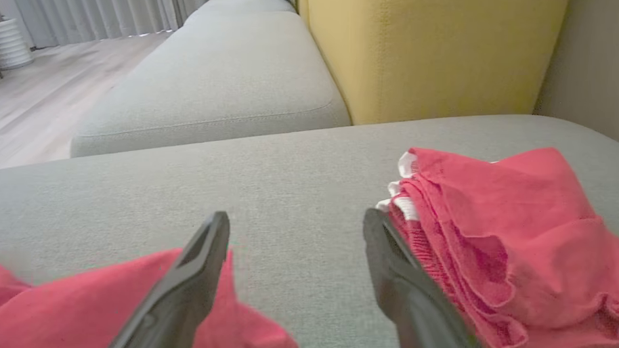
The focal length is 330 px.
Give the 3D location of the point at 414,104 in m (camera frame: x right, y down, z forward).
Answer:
(0.173, -0.114, 0.571)

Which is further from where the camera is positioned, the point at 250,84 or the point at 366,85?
the point at 250,84

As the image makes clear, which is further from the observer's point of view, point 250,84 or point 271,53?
point 271,53

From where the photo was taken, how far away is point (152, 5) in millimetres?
3317

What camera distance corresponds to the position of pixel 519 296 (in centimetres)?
16.4

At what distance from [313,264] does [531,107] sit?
55.3 cm

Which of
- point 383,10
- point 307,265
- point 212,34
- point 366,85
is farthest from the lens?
point 212,34

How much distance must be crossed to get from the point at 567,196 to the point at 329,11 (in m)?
0.749

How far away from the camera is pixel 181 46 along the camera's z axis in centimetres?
102.2

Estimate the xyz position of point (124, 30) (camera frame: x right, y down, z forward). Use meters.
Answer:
(-1.918, -1.493, 3.416)

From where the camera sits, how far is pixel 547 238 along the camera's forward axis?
0.206 metres

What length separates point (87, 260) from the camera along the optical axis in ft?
0.877

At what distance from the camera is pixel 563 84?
55.5cm

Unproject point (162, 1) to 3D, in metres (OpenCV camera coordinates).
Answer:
(-1.459, -1.714, 3.304)

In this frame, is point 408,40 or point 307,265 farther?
point 408,40

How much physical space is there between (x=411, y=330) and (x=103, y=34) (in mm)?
4260

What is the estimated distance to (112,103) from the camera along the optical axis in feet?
2.225

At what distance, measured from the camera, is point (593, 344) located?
174 mm

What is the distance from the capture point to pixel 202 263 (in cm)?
8.2

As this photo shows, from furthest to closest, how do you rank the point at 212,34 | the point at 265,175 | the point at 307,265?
the point at 212,34 > the point at 265,175 > the point at 307,265

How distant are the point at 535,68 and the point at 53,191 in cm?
71.5

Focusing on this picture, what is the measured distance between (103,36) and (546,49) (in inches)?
158.85

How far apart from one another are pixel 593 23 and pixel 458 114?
214mm
